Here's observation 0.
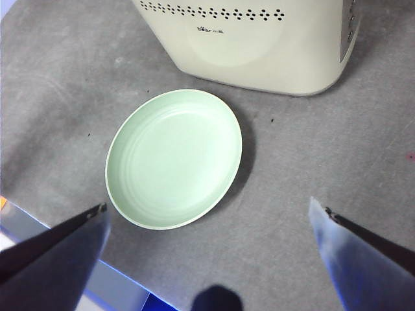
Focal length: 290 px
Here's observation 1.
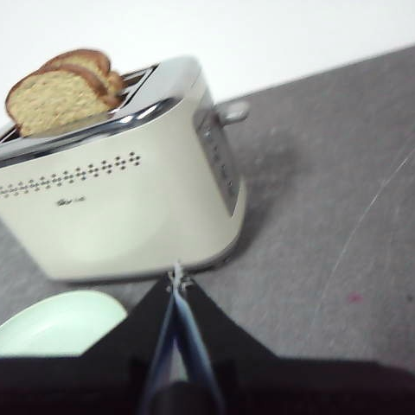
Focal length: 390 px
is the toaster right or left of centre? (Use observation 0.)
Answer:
right
